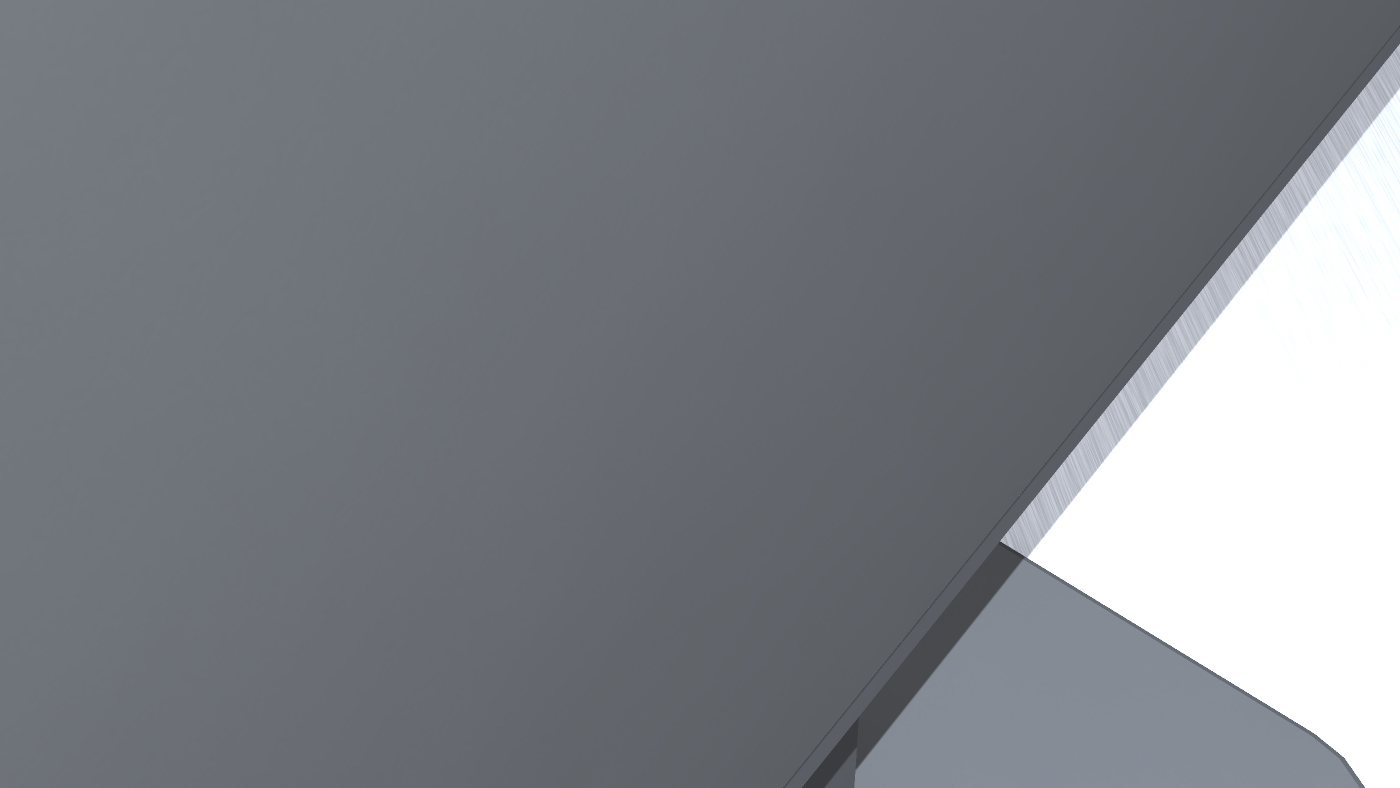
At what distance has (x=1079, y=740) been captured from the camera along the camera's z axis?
0.499 meters

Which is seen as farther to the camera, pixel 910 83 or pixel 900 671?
pixel 900 671

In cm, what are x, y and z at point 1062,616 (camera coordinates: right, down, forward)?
(8.1, 5.0, 51.7)

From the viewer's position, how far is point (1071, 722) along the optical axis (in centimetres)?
50.2

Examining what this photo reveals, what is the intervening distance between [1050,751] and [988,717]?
15mm

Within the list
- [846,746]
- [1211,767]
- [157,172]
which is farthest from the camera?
[1211,767]

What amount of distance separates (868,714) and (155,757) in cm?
31.6

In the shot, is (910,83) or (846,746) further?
(846,746)

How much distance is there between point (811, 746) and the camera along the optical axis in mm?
381

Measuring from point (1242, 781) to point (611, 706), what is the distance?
0.242 m

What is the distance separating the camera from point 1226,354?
569 millimetres

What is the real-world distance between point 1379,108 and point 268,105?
49.7 cm

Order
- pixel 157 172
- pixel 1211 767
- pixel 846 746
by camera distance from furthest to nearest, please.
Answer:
pixel 1211 767 → pixel 846 746 → pixel 157 172

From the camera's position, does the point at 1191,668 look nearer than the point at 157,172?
No

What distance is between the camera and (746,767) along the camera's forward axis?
0.356m

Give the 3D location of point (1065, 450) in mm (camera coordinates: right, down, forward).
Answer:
(67, 10, 424)

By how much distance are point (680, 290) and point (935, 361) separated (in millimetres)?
93

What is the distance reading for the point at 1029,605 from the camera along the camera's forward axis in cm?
51.9

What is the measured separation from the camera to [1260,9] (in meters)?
0.377

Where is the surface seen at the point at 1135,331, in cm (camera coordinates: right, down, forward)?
(7.9, -1.1, 41.9)

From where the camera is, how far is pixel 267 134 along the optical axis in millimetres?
169

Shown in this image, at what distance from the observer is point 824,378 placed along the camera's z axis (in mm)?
295

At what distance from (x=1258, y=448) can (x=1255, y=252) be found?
6.0 cm
